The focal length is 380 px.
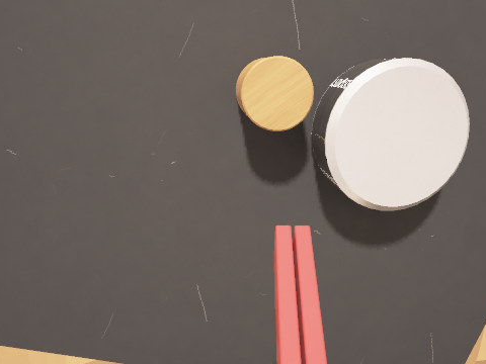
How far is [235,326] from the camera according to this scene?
26.5 cm

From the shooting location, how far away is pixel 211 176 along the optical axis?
23.4 cm

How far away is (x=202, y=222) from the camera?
0.242 m

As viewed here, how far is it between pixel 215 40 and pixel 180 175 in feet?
0.259

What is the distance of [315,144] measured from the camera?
22.2cm

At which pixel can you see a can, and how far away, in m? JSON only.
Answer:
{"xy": [391, 131], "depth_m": 0.201}

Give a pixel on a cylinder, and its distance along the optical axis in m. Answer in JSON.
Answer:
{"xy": [274, 92], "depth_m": 0.190}

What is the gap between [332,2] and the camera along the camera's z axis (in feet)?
0.697

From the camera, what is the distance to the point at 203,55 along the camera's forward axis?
0.214 meters

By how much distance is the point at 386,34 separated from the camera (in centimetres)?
22.0

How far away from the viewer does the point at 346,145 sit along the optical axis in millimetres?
200

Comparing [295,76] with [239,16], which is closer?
[295,76]

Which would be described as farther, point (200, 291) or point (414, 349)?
point (414, 349)

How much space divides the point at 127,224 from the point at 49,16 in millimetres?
118

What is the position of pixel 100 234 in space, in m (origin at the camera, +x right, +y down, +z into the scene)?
(-0.085, 0.031, 0.237)

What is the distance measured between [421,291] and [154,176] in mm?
206

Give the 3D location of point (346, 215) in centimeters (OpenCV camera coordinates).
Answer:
(6.9, 2.2, 25.1)

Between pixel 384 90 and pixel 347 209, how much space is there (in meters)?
0.086

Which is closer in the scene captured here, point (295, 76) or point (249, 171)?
point (295, 76)
